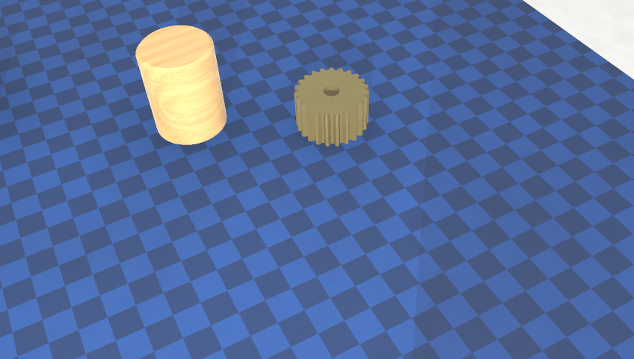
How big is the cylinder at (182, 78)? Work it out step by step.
Actual size ≈ 5.6 cm
Edge pixels: (168, 27), (201, 142)
Apparent size = √((201 − 168)² + (142 − 27)²) = 120 px
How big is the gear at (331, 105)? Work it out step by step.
Actual size ≈ 3.9 cm
Edge pixels: (331, 67), (331, 143)
Apparent size = 143 − 67 = 76 px
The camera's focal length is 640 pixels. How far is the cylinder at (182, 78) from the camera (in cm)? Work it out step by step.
Depth = focal length × actual size / apparent size = 640 × 5.6 / 120 = 29.9 cm
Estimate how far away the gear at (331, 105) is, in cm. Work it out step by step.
Depth = focal length × actual size / apparent size = 640 × 3.9 / 76 = 32.8 cm
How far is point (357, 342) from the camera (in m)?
0.242
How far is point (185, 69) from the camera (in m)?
0.283
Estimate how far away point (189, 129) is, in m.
0.308
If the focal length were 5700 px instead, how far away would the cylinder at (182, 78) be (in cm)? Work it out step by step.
Depth = focal length × actual size / apparent size = 5700 × 5.6 / 120 = 266.0 cm
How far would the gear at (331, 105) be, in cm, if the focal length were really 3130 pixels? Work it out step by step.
Depth = focal length × actual size / apparent size = 3130 × 3.9 / 76 = 160.6 cm
